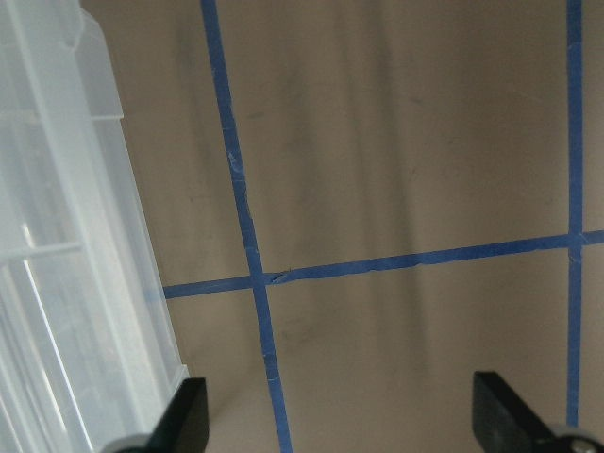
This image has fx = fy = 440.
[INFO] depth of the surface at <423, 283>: 33.1 centimetres
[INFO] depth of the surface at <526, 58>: 29.2 centimetres
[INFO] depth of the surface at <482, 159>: 30.9 centimetres
